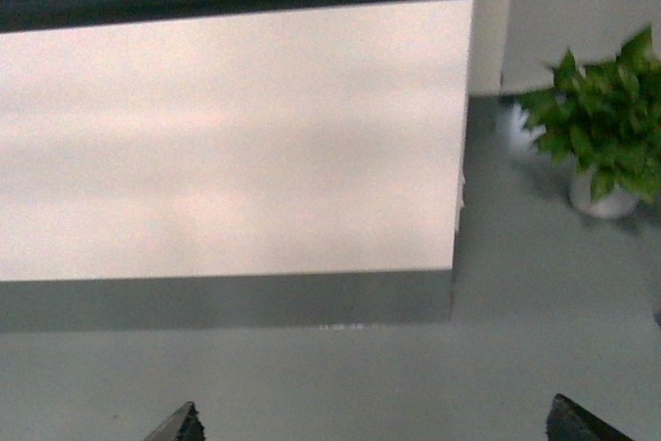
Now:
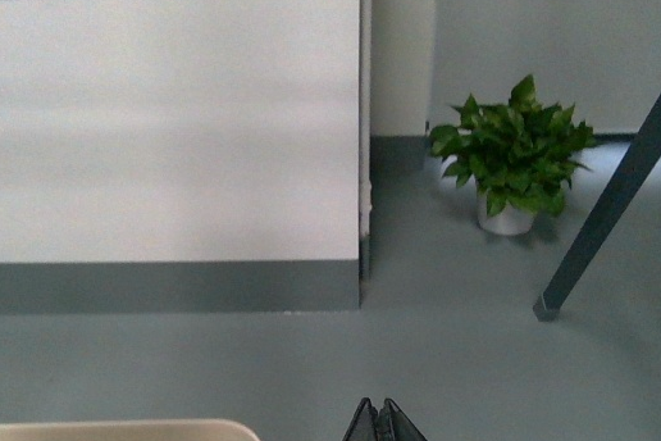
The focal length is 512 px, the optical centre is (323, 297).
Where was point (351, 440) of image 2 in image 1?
on the gripper
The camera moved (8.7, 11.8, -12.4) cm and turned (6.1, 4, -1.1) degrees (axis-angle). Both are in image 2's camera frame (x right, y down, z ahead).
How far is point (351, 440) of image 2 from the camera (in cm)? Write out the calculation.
In image 1: it moves with the camera, so can't triangulate
Estimated depth ≈ 8.4 cm
